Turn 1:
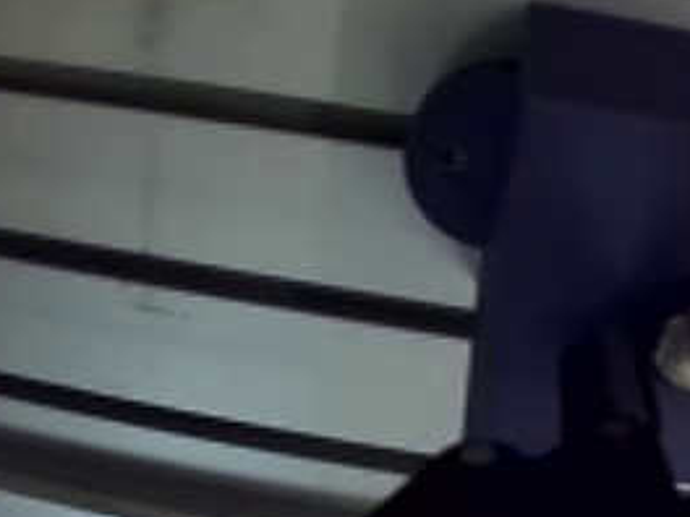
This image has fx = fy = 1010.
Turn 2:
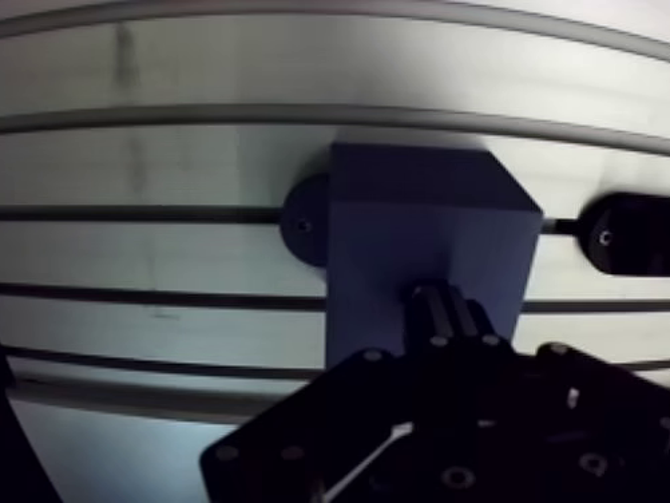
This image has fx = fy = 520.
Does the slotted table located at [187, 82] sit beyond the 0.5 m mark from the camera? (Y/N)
N
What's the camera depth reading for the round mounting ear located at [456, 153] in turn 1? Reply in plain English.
The round mounting ear located at [456, 153] in turn 1 appears at a camera distance of 0.228 m.
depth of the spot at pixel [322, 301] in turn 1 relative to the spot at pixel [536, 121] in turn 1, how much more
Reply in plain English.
The spot at pixel [322, 301] in turn 1 sits deeper in the scene than the spot at pixel [536, 121] in turn 1, by 0.108 m.
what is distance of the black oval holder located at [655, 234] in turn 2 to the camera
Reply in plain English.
Seen from the camera, the black oval holder located at [655, 234] in turn 2 lies at a depth of 0.222 m.
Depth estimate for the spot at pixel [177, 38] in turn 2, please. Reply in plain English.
The range from the camera to the spot at pixel [177, 38] in turn 2 is 0.204 m.
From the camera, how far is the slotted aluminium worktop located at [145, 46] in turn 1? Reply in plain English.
The scene depth at the slotted aluminium worktop located at [145, 46] in turn 1 is 0.240 m.
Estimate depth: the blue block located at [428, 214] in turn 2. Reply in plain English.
In camera coordinates, the blue block located at [428, 214] in turn 2 has a depth of 0.169 m.
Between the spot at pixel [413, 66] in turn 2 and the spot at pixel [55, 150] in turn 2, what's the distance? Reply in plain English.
From the spot at pixel [413, 66] in turn 2 to the spot at pixel [55, 150] in turn 2 it is 0.177 m.
